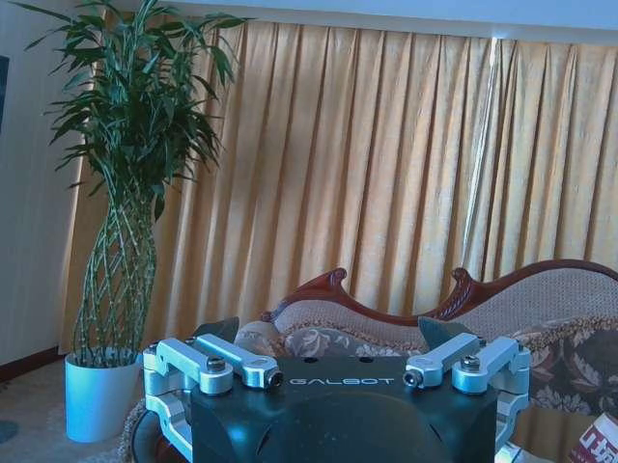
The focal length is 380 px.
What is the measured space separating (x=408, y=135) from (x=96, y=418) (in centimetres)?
219.9

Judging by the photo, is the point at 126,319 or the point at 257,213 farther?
the point at 257,213

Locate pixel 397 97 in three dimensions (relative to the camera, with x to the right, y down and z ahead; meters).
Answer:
(0.530, -0.849, 2.318)

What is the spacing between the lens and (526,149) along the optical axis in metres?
2.260

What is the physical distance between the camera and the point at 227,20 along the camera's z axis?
1.824 meters

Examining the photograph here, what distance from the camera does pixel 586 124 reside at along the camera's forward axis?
223.3 cm

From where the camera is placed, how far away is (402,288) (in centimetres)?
230.2

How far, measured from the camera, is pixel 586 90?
2238 millimetres

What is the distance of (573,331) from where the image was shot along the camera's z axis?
1447 mm

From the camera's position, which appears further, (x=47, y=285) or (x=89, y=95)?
(x=47, y=285)

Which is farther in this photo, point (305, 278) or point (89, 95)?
point (305, 278)

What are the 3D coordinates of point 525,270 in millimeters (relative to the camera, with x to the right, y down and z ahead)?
(986, 156, 1733)

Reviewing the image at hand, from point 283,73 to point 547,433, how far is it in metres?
2.269

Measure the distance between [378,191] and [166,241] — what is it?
54.29 inches

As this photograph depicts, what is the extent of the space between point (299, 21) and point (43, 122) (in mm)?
1638

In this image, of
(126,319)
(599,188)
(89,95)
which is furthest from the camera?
(599,188)

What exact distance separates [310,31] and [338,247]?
4.500ft

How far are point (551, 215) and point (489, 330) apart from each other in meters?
1.022

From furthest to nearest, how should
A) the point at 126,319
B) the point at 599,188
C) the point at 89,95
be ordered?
the point at 599,188 > the point at 126,319 > the point at 89,95

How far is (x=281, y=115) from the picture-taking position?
2394mm

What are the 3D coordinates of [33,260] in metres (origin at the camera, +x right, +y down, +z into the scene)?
(-1.640, 0.144, 2.231)

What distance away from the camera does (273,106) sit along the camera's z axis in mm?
2398

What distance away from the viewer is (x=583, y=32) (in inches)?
82.73
